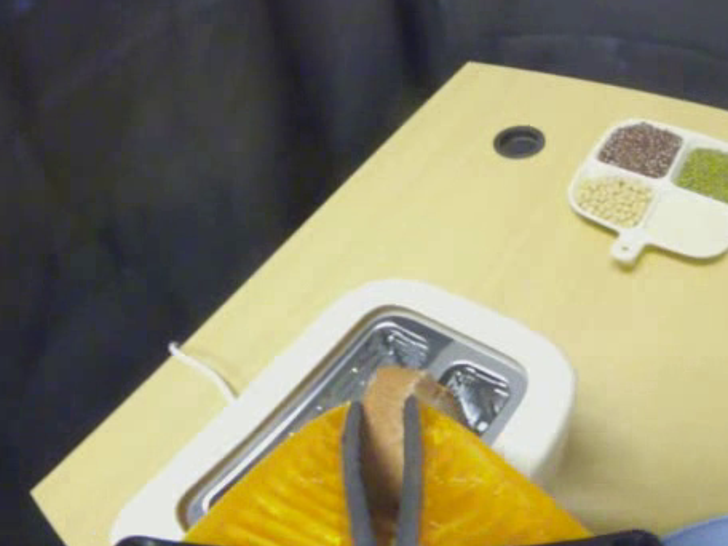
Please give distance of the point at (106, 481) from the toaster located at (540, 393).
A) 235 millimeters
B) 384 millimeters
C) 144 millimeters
B
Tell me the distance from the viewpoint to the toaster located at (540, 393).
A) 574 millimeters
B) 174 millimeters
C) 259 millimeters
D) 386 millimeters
B
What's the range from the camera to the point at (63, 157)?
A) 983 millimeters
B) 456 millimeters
B
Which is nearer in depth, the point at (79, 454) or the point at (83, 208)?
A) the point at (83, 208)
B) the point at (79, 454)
B
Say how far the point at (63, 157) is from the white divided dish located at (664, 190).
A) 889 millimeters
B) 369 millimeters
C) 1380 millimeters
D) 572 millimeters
D
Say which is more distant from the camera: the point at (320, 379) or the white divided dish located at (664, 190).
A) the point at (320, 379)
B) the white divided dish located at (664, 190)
B
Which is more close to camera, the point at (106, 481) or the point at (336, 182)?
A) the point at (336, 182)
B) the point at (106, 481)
B
